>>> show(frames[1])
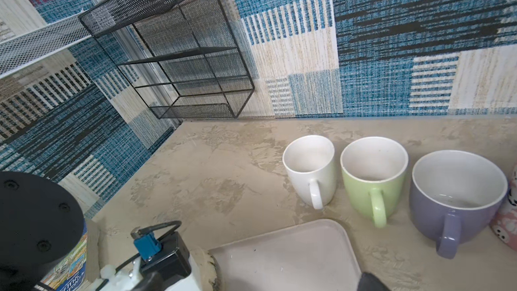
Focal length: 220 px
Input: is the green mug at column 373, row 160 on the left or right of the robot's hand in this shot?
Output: right
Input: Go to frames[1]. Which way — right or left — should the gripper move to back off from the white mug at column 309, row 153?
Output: left
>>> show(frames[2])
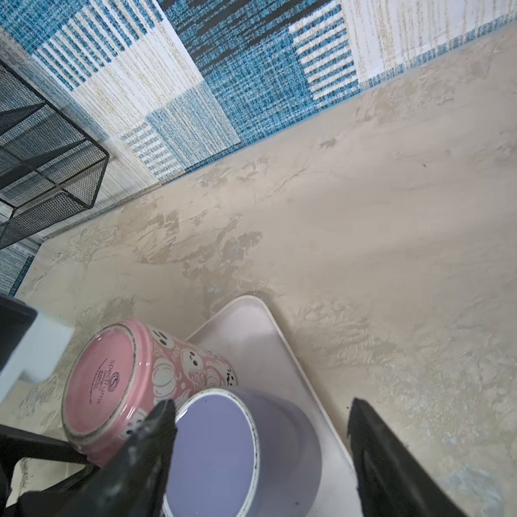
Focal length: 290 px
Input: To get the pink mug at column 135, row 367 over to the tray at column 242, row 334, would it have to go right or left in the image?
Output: right
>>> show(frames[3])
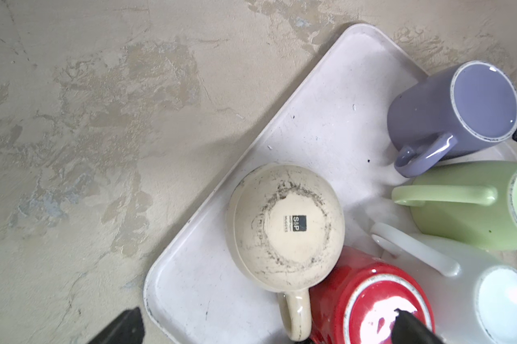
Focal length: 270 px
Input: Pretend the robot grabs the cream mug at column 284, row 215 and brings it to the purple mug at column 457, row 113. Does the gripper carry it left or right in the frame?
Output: right
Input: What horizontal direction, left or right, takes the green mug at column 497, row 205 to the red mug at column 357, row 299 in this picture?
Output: left
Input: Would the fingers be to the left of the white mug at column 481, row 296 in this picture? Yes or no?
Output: yes
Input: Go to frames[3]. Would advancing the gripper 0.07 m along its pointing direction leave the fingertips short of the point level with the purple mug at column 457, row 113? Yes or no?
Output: yes
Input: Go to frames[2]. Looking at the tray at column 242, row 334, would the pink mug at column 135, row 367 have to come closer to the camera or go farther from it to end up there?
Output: farther
